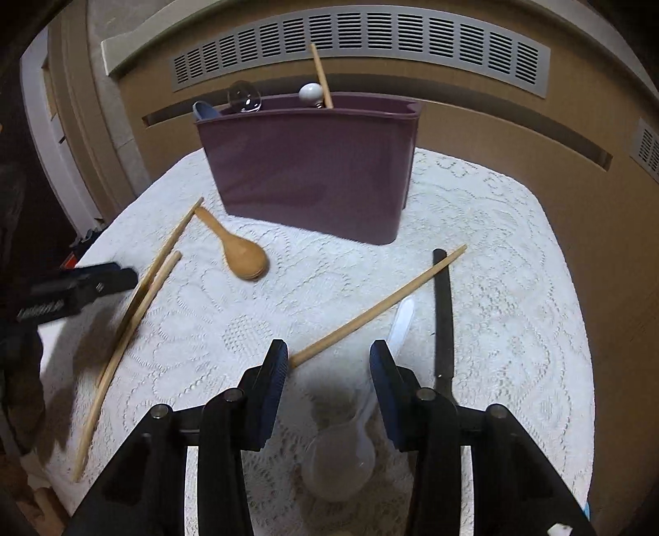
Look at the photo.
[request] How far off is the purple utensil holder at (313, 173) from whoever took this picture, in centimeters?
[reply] 16.6 cm.
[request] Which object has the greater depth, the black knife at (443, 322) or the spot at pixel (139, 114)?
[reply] The spot at pixel (139, 114).
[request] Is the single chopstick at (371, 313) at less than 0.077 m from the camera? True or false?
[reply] False.
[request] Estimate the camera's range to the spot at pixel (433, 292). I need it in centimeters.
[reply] 16.1 cm.
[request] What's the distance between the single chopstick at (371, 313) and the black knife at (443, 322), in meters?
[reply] 0.046 m.
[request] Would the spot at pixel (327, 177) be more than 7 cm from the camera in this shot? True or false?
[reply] True.
